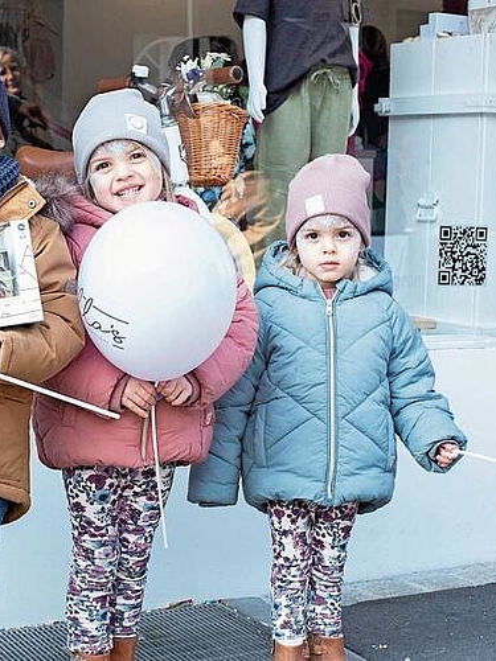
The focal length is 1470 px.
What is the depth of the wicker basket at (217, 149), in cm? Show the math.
Endpoints: (212, 102), (212, 186)
Real size: about 28.5 cm
Size in pixels = 186 - 102 = 84 px
Depth = focal length * real size / size in pixels = 1470 * 28.5 / 84 = 498.8 cm
